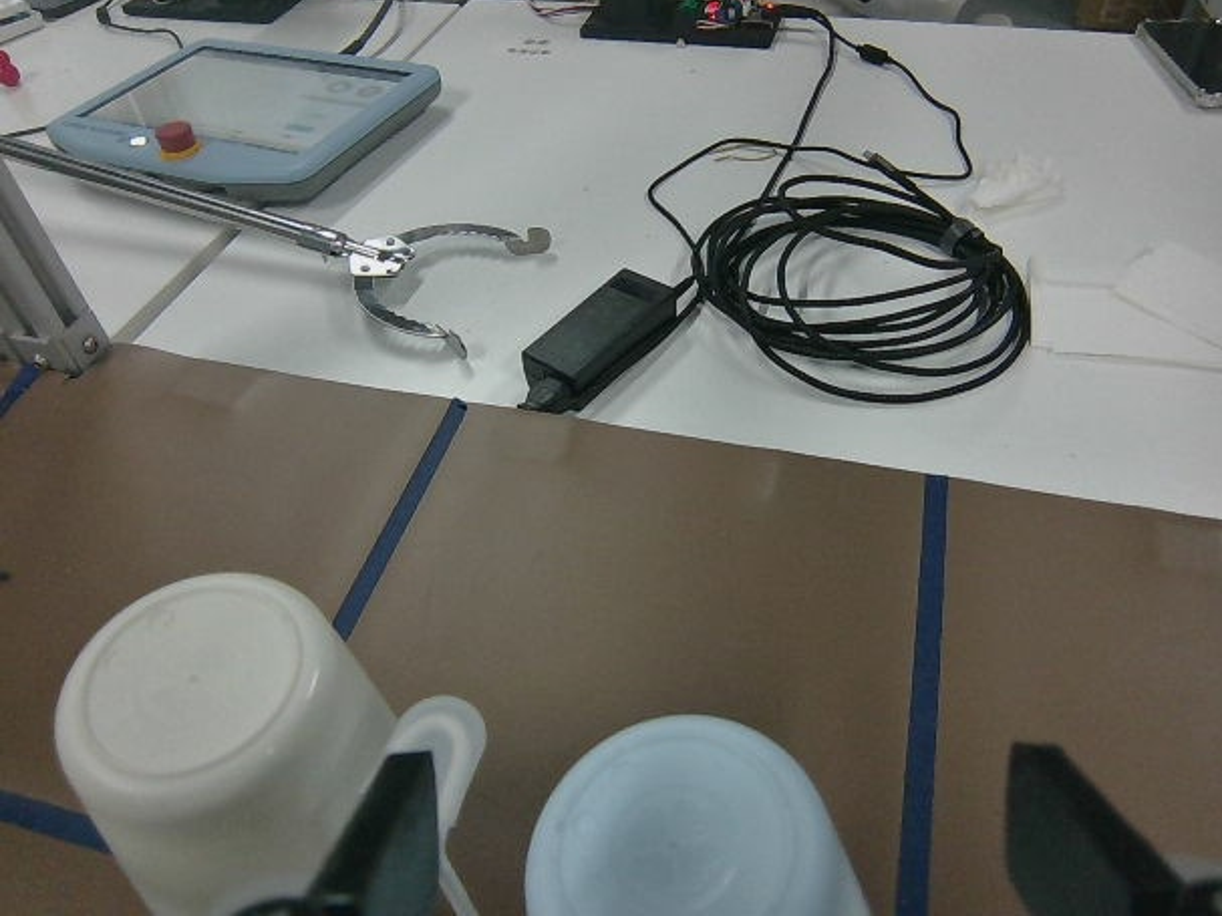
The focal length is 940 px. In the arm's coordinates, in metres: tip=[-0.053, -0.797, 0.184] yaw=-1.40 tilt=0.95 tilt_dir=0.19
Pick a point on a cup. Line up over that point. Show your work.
Cup: at (687, 816)
Where the gripper would land: (717, 833)
Gap right in the image ≈ -0.006 m
Gap up in the image ≈ 0.003 m
Image right, in the arm's axes = (cos(yaw), sin(yaw)) = (cos(-1.40), sin(-1.40)) = (0.170, -0.985)
Image up, in the arm's axes = (-sin(yaw), cos(yaw)) = (0.985, 0.170)
Move = gap right × image right + gap up × image up = -0.006 × (0.170, -0.985) + 0.003 × (0.985, 0.170) = (0.002, 0.006) m
Target = tip + move = (-0.053, -0.797) + (0.002, 0.006) = (-0.051, -0.791) m
Distance to move = √(0.002² + 0.006²) = 0.006 m
Lined up before the move (within 0.02 m)? 0.006 < 0.02, so yes
